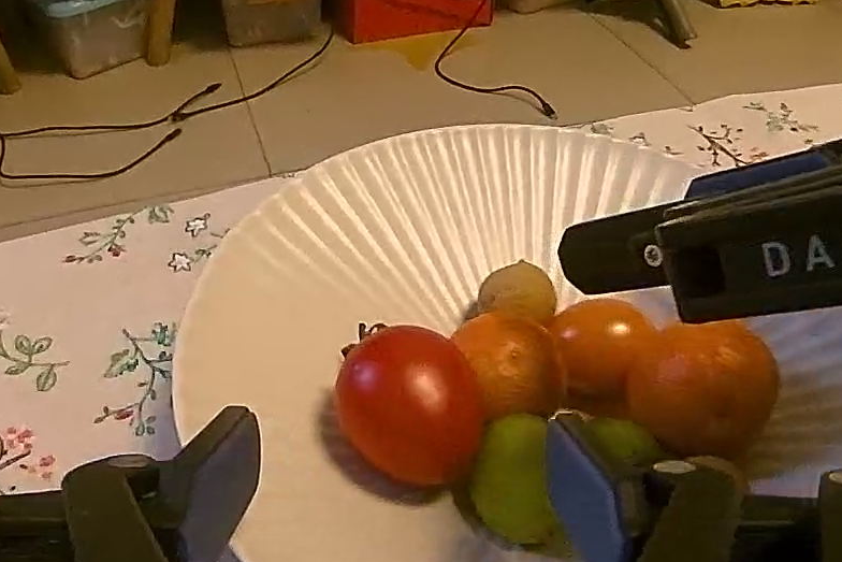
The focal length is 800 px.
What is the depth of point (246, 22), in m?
1.091
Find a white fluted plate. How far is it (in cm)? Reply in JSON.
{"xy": [385, 198], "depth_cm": 26.5}
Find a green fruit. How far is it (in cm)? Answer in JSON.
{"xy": [513, 477], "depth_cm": 18.8}
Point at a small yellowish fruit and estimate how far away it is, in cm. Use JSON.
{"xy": [516, 291], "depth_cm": 23.8}
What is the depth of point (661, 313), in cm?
25.2
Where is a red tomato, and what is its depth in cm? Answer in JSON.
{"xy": [411, 404], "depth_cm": 18.6}
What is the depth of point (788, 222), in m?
0.116
